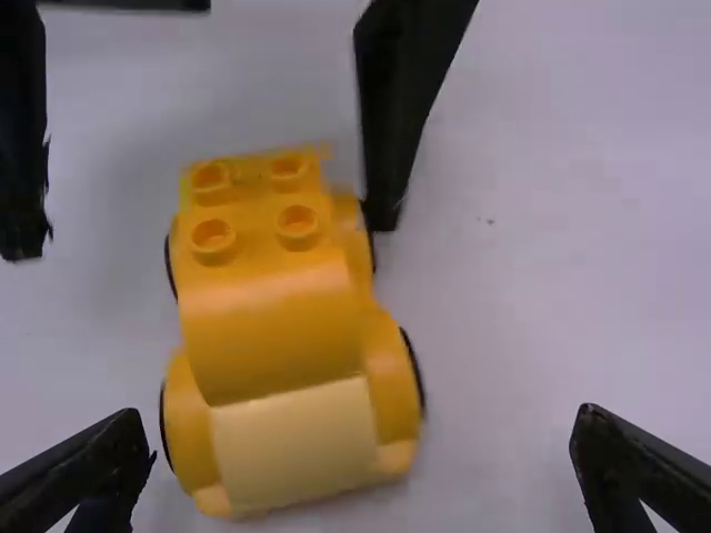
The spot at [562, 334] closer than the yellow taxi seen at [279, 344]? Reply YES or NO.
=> NO
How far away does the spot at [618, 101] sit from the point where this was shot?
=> 0.208 m
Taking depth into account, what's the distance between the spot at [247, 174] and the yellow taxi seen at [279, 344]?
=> 0.044 m
